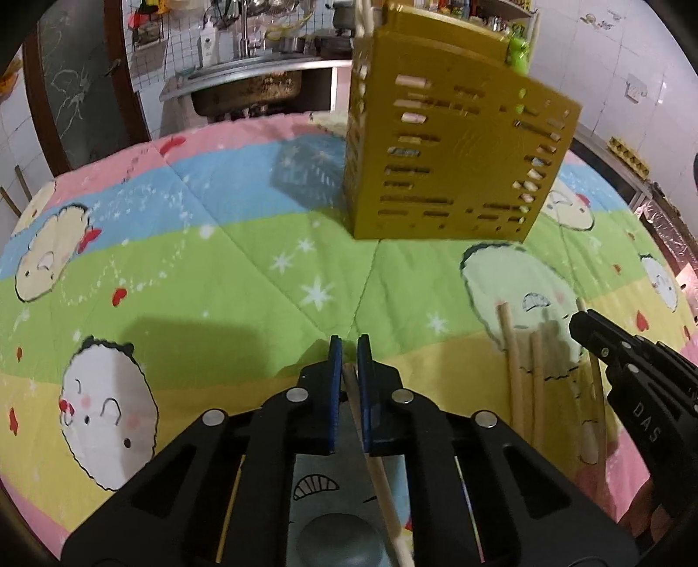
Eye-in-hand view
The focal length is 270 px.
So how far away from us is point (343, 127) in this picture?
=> Roughly 0.269 meters.
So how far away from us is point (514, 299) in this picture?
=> Roughly 0.155 meters.
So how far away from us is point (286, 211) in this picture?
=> Roughly 0.189 meters.
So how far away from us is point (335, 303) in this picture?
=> Roughly 0.149 meters.
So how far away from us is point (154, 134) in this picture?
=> Roughly 0.982 meters.
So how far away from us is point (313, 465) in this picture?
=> Roughly 0.098 meters.
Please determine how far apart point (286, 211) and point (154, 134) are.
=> Roughly 1.435 meters.
